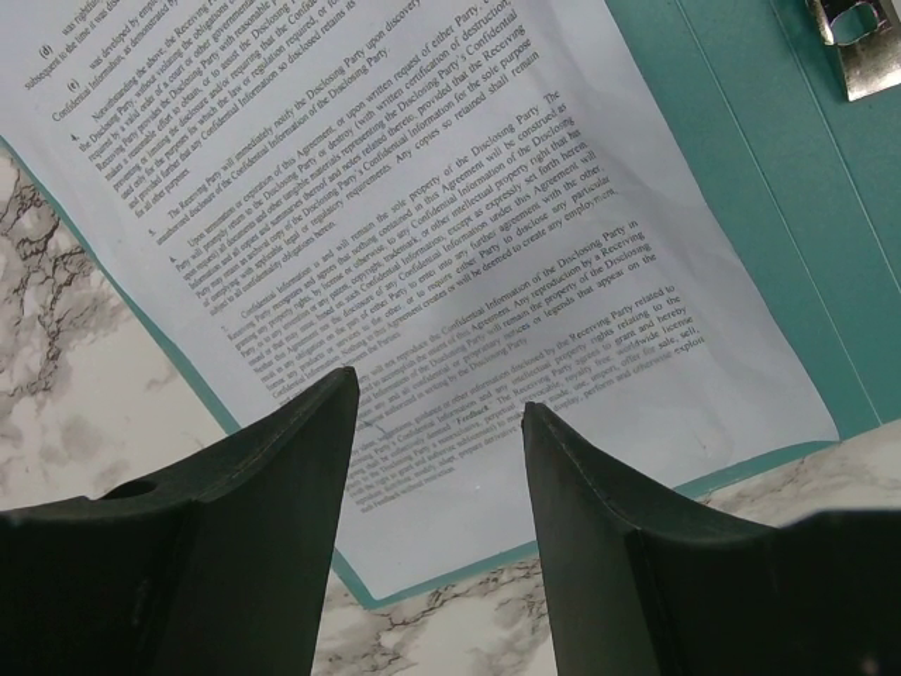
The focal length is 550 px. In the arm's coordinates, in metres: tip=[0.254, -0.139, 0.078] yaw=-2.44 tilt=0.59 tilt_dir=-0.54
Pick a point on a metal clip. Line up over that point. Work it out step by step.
Metal clip: pixel (870, 59)
Where the gripper would land: (473, 342)
Offset right in the picture ≈ 0.113 m
Offset up in the picture ≈ 0.092 m
Picture right, in the arm's axes = (cos(yaw), sin(yaw)) = (cos(-2.44), sin(-2.44)) = (-0.764, -0.645)
Picture up, in the arm's axes = (-sin(yaw), cos(yaw)) = (0.645, -0.764)
Move = offset right * picture right + offset up * picture up = 0.113 * (-0.764, -0.645) + 0.092 * (0.645, -0.764) = (-0.027, -0.143) m
New position = tip + move = (0.254, -0.139) + (-0.027, -0.143) = (0.227, -0.282) m
Distance to move = sqrt((-0.027)^2 + (-0.143)^2) = 0.146 m
Lined up before the move (within 0.02 m)? 0.146 >= 0.02, so no
